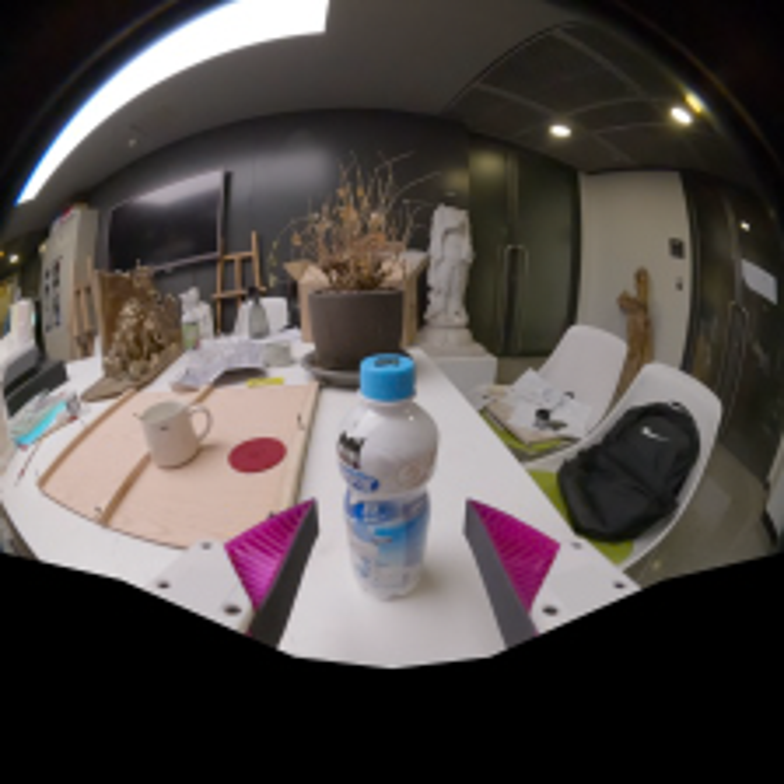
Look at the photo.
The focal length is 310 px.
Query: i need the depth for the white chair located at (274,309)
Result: 191.9 centimetres
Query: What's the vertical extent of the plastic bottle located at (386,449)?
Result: 20.4 centimetres
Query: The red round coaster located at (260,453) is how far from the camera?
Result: 42.2 centimetres
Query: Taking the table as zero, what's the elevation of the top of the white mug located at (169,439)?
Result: 7.6 centimetres
